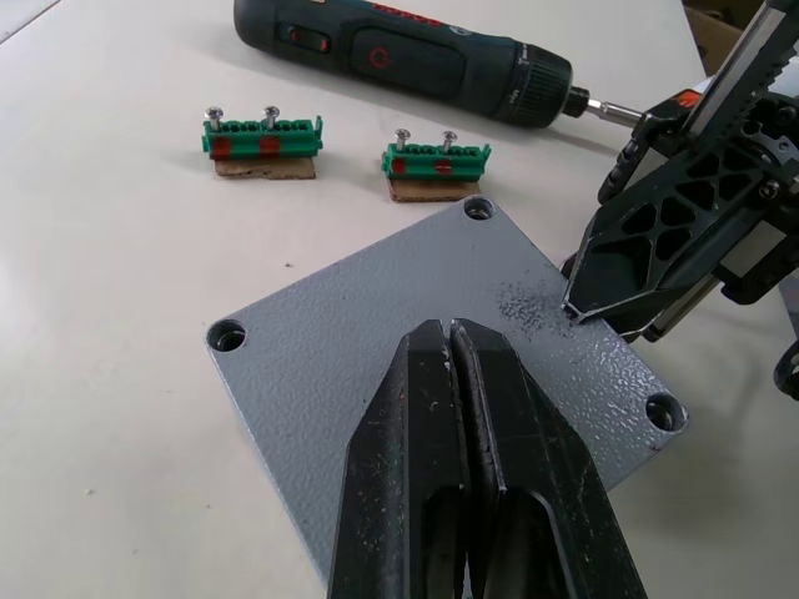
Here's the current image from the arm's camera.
Would the robot find the green connector block at pixel x=420, y=162 too wide for its fingers, which open to 3.4cm? -> no
Measured from the camera's view, what's the offset of the green connector block at pixel x=420, y=162 from the electric screwdriver at pixel x=506, y=80 in left/right, up/down and forward/back? Measure in cm. Count right and down and forward as positive. -> (-4.4, 4.9, -2.7)
